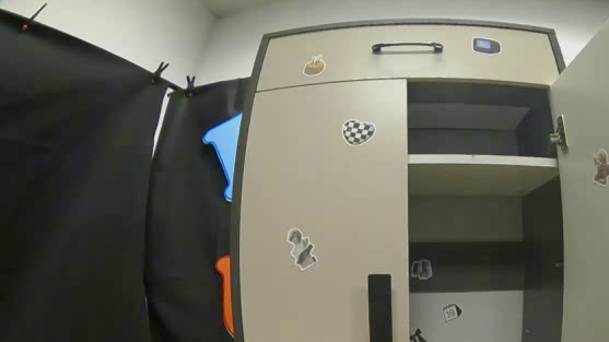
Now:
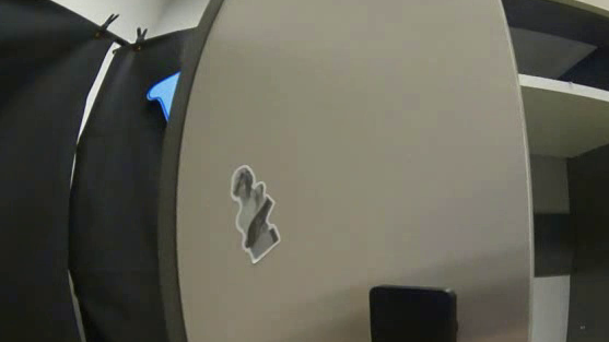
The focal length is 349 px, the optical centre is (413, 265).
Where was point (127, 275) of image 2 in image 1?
[192, 280]
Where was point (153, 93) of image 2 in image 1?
[208, 137]
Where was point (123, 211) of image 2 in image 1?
[189, 232]
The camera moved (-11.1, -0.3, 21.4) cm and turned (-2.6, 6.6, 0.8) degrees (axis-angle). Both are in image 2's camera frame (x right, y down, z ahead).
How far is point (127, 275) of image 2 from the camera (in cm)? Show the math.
In image 1: (192, 280)
Lens distortion: too large to triangulate
Depth ≈ 55.5 cm
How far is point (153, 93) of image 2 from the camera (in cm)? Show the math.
In image 1: (208, 137)
Lens distortion: too large to triangulate
Depth ≈ 50.8 cm
